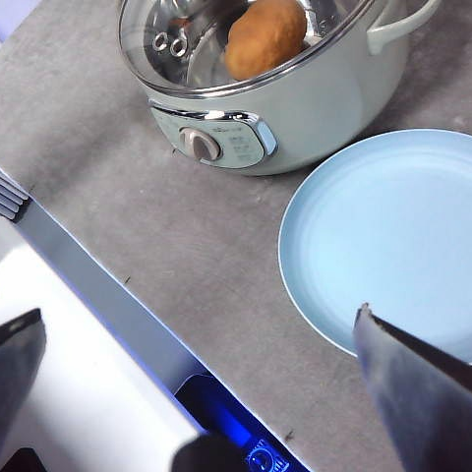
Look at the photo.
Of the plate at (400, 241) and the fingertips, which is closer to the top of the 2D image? the plate at (400, 241)
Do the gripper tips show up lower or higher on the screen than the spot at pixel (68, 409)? higher
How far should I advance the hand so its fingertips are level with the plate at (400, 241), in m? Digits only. 0.221
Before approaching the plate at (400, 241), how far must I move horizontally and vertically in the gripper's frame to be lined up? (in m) right 0.163 / down 0.064
